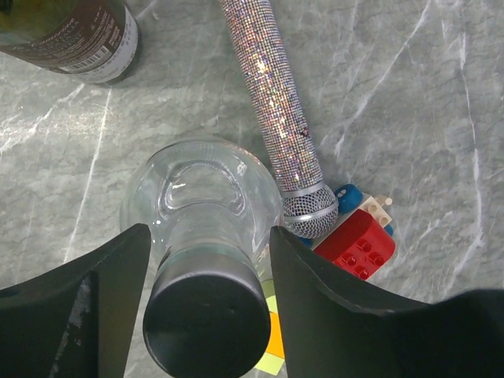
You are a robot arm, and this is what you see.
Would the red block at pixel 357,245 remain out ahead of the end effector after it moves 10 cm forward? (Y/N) N
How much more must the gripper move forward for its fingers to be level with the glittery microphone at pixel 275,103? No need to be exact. Around 15 cm to go.
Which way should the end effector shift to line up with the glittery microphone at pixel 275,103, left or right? Right!
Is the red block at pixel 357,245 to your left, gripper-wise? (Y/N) N
